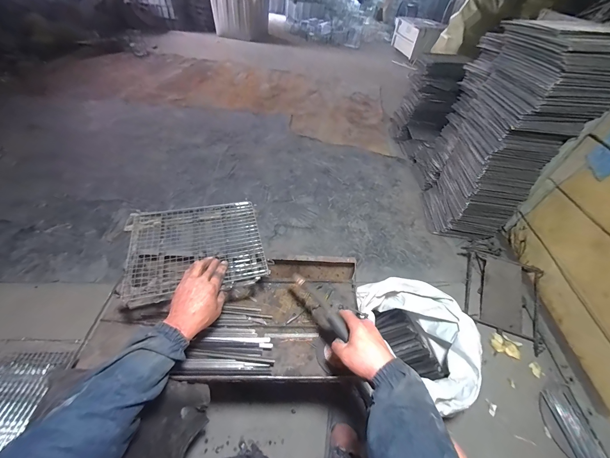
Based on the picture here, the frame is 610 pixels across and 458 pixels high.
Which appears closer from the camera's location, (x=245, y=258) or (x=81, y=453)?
(x=81, y=453)

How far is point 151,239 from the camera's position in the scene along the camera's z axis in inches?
24.05

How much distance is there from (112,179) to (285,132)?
1.22 meters

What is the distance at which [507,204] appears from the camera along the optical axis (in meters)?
1.28

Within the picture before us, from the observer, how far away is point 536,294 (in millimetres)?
1141

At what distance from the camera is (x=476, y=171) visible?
1.21m

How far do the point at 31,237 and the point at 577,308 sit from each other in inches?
91.07

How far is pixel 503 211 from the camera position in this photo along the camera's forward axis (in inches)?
51.44

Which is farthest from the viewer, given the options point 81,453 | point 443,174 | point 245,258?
point 443,174

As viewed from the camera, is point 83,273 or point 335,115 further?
point 335,115

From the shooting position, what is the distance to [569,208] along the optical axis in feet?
3.53

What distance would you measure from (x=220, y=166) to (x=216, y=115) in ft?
2.20

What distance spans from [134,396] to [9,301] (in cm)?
105.7

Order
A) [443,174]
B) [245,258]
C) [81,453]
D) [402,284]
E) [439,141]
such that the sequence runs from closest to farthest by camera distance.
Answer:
1. [81,453]
2. [245,258]
3. [402,284]
4. [443,174]
5. [439,141]

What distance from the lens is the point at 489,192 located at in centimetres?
122.6

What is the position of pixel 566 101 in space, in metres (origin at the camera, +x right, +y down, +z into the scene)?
(0.898, -0.438, 0.896)

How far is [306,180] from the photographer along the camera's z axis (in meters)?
1.69

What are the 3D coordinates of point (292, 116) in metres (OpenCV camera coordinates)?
(-0.118, -1.028, 2.388)

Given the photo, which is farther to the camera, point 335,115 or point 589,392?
point 335,115

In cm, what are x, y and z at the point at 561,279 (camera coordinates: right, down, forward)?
(105.8, 20.9, 107.7)

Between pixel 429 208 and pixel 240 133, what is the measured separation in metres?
1.47

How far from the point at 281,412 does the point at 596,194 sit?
1369mm

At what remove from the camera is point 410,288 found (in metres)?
0.84
